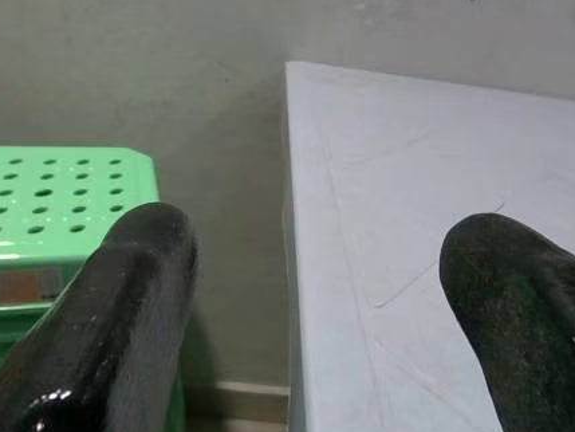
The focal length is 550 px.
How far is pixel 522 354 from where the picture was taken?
7.7cm

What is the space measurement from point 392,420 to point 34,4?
2.425ft

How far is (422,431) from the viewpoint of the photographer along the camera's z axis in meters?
0.21

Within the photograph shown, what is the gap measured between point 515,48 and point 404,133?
42.0 centimetres

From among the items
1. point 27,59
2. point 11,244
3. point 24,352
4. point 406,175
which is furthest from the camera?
point 27,59

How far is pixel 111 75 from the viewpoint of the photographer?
2.560 ft

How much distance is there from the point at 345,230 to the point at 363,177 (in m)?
0.09

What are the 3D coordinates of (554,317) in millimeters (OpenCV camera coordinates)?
(34, 13, 70)

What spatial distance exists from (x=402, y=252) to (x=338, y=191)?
0.08m

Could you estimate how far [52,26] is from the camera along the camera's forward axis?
0.74 m

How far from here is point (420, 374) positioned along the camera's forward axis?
0.24 metres

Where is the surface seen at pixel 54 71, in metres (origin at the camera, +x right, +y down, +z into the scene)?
(-0.337, -0.207, 0.771)

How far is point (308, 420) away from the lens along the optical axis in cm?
20.7

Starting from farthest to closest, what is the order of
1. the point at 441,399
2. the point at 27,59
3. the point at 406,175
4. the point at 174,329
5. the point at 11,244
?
the point at 27,59 → the point at 11,244 → the point at 406,175 → the point at 441,399 → the point at 174,329

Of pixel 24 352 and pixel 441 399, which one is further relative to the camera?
pixel 441 399

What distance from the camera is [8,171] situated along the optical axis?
25.10 inches

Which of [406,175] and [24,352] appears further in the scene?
[406,175]

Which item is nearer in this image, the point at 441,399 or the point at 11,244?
the point at 441,399

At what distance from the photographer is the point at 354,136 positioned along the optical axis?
1.643 ft

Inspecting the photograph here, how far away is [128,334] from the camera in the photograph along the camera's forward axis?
0.209ft

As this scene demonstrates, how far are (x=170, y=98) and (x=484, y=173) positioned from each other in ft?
1.64

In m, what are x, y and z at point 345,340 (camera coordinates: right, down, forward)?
(0.026, 0.056, 0.247)

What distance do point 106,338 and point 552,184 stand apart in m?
0.48
